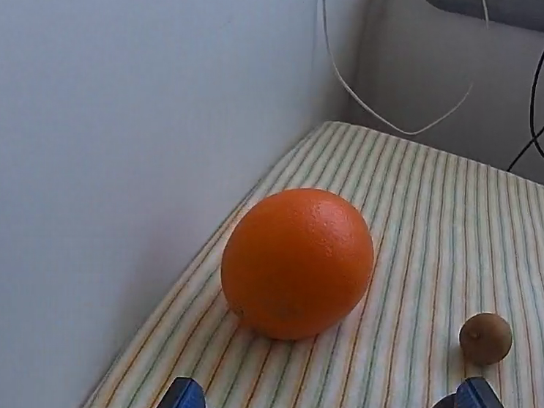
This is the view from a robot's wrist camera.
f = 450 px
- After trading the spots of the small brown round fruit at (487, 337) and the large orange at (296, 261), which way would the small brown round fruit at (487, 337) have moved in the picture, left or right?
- Left.
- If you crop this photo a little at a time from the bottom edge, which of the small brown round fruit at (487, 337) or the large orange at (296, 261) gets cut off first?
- The small brown round fruit.
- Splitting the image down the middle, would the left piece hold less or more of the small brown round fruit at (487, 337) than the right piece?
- Less.
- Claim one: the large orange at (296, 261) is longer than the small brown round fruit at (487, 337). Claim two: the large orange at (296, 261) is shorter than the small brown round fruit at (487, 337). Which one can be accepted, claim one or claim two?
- Claim one.
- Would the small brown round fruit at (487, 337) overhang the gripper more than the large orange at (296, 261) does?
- No.
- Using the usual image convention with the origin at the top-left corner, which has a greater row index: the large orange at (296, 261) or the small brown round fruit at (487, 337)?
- The small brown round fruit.
